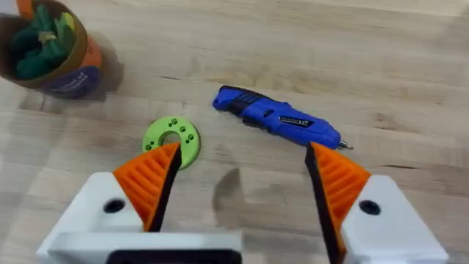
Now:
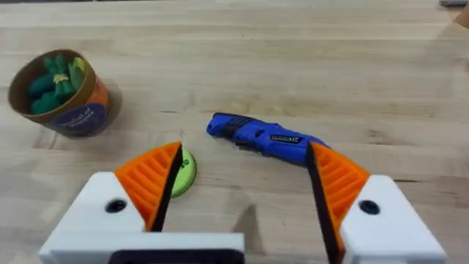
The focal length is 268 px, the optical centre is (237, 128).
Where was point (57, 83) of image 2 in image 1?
[44, 42]
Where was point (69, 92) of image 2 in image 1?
[59, 56]
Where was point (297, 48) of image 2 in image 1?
[313, 16]
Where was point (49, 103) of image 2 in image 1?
[36, 65]
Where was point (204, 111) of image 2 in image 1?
[209, 80]
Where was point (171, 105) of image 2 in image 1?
[172, 71]
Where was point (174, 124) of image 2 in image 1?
[176, 92]
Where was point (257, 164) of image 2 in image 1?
[262, 141]
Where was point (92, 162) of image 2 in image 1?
[88, 128]
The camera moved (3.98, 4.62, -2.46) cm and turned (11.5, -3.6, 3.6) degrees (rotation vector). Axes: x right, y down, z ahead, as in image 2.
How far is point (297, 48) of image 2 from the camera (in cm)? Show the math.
Same point in image 1: (313, 16)
Lens distortion: small
Without the rotation = (313, 16) rotated by (-11.5, 3.6, -3.6) degrees = (321, 69)
Disparity in x = 321 - 297 = 24 px
Pixels from centre = 321 - 237 = 84 px
Depth = (focal length * move right - pixels from centre * move ahead) / disparity = (268 * 3.98 - 84 * (-2.46)) / 24 = (1066.64 - (-206.64)) / 24 = 1273.28 / 24 = 53.1 cm
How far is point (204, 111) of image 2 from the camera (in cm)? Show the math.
Same point in image 1: (209, 80)
Lens distortion: small
Without the rotation = (209, 80) rotated by (-11.5, 3.6, -3.6) degrees = (225, 136)
Disparity in y = 136 - 111 = 25 px
Pixels from centre = 136 - 128 = 8 px
Depth = (focal length * move down - pixels from centre * move ahead) / disparity = (268 * 4.62 - 8 * (-2.46)) / 25 = (1238.16 - (-19.68)) / 25 = 1257.84 / 25 = 50.3 cm
